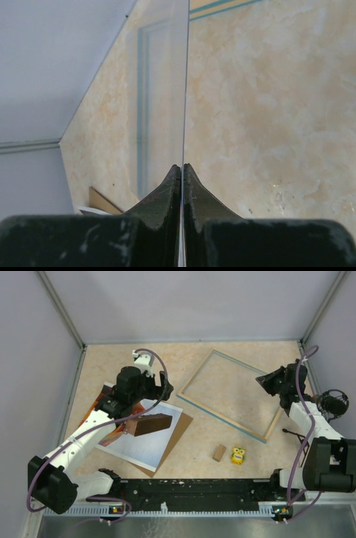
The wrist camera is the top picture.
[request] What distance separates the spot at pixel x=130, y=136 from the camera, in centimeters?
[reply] 49.7cm.
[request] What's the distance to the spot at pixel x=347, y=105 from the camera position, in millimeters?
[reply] 203mm.
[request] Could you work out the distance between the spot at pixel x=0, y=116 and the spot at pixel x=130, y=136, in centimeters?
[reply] 44.5cm.
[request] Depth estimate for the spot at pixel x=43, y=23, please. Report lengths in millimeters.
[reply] 455mm.
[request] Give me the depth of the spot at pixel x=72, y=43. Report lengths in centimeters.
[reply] 52.3cm.
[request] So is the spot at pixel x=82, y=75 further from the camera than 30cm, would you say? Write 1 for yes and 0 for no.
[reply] 1
